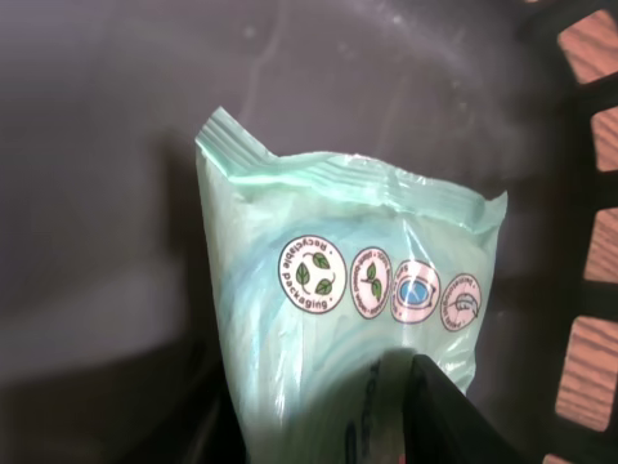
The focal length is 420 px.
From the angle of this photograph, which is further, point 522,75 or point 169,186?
point 522,75

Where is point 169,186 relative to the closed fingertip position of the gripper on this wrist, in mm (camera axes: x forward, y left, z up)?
(2, 32, 45)

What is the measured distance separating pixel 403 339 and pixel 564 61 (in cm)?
8.9

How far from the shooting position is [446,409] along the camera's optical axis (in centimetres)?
6.5

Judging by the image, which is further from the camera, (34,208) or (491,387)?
(491,387)

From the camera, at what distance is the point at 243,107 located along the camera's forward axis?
10.3cm

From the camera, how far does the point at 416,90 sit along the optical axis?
0.12 metres

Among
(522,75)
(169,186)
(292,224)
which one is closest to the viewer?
(292,224)

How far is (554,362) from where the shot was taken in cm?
11.0

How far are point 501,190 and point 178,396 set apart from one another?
0.342 ft

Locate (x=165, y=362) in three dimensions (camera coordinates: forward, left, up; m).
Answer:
(0.096, 0.033, -0.030)

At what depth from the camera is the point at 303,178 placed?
8.1cm

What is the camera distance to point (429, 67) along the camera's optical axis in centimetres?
11.9

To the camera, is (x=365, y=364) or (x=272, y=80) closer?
(x=365, y=364)

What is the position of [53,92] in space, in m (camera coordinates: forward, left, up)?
(0.089, 0.055, 0.030)

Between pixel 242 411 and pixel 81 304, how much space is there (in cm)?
4.5

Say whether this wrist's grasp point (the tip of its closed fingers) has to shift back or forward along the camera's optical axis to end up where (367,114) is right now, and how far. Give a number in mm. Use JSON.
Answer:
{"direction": "forward", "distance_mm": 18}

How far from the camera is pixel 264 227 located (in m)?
0.07

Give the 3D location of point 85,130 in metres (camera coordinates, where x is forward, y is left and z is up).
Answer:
(0.091, 0.049, 0.022)

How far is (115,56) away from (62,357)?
67 millimetres

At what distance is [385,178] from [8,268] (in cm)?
8.1

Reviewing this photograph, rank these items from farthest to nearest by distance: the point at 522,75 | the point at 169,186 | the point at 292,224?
the point at 522,75 → the point at 169,186 → the point at 292,224

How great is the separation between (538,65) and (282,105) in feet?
0.24

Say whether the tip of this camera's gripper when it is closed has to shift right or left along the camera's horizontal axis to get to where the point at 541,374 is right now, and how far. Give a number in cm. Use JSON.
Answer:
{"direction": "right", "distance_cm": 6.3}

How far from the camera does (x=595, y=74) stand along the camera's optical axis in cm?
10.8

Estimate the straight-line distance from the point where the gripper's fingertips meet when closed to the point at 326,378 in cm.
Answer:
2.2

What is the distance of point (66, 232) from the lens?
9.0cm
